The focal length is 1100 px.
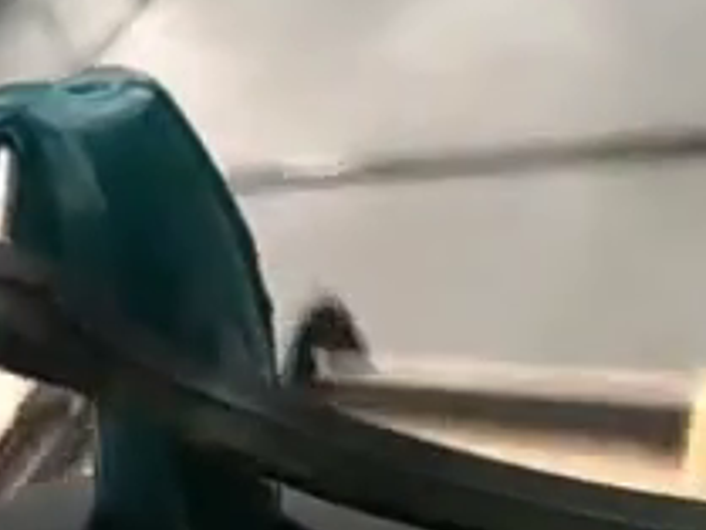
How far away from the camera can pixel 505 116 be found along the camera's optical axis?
2.532 m

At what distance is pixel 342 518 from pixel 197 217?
2.5 centimetres

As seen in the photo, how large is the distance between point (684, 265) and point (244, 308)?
1.986 meters

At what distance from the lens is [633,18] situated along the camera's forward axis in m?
2.647

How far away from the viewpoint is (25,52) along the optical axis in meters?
4.007

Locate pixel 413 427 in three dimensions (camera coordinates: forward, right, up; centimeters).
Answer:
(63.8, 3.0, -9.1)

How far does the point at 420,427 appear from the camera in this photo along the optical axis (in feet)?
2.089

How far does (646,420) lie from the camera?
0.567 meters

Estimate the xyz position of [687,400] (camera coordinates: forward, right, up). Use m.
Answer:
(0.560, 0.148, -0.064)

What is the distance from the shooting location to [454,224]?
230.5 cm

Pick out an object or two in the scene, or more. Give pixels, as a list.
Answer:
- black cable (511,521)

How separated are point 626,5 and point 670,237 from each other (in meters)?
0.830

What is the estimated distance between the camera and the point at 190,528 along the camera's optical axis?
8.4 centimetres

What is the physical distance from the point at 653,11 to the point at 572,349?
101.3cm

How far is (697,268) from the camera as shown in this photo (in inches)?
78.07
